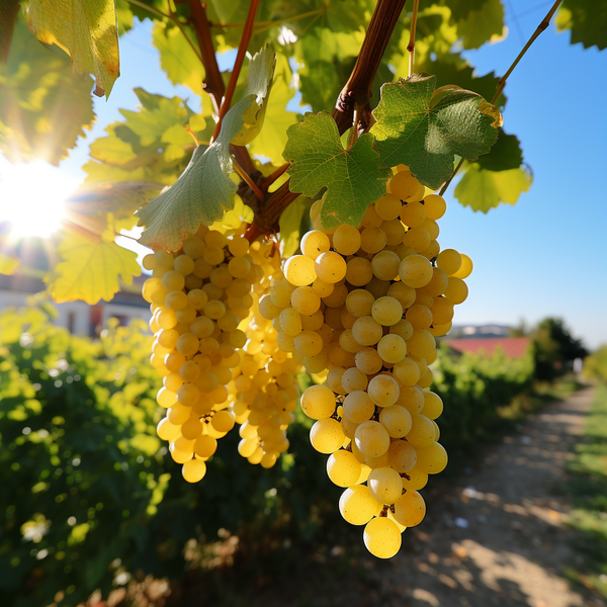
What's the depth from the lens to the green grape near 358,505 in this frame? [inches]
8.8
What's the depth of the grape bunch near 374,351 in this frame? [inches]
9.4
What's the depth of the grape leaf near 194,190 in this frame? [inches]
9.9
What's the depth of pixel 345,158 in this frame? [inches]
9.4
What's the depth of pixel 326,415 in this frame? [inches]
9.5
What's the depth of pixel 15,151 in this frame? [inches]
14.7
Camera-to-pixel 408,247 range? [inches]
9.9
